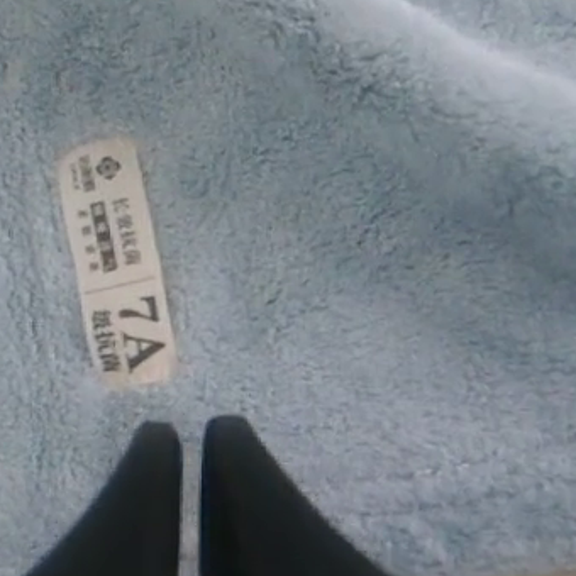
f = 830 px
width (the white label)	2 centimeters
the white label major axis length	6 centimeters
